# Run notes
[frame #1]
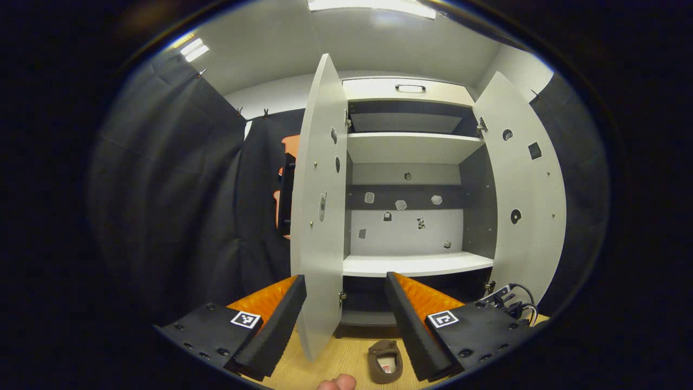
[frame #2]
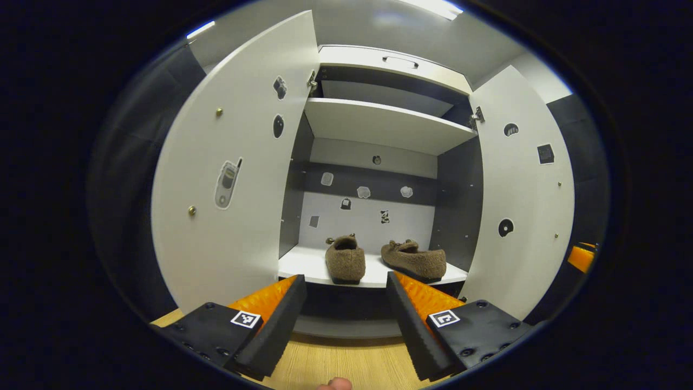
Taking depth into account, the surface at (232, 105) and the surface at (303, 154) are 0.372 m apart.
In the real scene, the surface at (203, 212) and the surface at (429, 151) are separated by 0.663 m, point to point.
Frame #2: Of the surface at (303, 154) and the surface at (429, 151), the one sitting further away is the surface at (429, 151).
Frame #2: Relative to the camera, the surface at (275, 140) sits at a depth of 0.244 m.
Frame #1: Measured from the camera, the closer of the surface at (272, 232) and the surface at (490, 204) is the surface at (490, 204).
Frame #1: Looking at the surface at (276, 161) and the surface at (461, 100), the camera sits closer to the surface at (461, 100).
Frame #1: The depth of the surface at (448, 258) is 0.513 m.
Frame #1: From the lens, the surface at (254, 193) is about 1.006 m away.
